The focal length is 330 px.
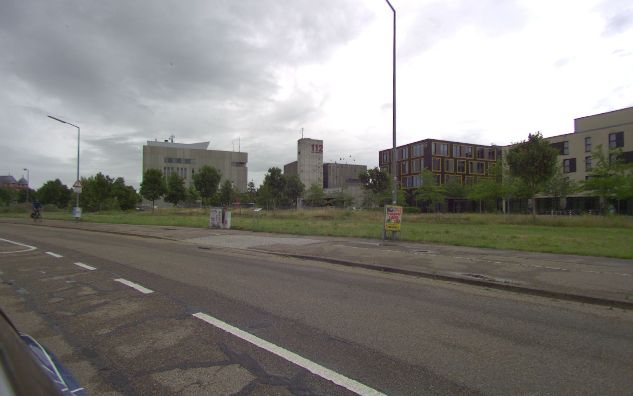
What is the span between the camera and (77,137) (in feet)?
98.0

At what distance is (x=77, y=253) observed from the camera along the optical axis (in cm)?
1056

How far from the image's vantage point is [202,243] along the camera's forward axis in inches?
514

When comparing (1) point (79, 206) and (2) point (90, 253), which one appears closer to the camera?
(2) point (90, 253)

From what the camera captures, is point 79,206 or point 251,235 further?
point 79,206

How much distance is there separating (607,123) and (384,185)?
48.3 m

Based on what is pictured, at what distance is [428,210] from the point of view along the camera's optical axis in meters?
42.0

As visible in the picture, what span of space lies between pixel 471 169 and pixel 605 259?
75970mm

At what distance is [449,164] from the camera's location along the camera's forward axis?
7359 cm

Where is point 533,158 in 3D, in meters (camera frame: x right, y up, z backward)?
(14.00, 2.36, -20.71)

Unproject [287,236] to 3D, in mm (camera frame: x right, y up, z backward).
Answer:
(-1095, -1746, -14935)

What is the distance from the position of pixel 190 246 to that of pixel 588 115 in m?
67.6

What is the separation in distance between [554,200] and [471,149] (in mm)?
30782

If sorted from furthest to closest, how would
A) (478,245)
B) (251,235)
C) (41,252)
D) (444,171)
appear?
(444,171) > (251,235) > (41,252) > (478,245)

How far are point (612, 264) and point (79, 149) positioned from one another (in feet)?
119

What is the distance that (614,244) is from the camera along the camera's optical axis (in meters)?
10.3

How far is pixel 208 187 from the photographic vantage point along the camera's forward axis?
139ft

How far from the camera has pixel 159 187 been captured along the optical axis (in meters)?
49.3

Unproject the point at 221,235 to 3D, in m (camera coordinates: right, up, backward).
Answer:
(-4.21, -1.77, -15.39)

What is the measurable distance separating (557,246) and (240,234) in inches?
488

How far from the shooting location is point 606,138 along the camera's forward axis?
50148 millimetres

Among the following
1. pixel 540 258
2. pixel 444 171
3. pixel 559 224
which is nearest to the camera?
pixel 540 258

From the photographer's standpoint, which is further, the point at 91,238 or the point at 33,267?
the point at 91,238
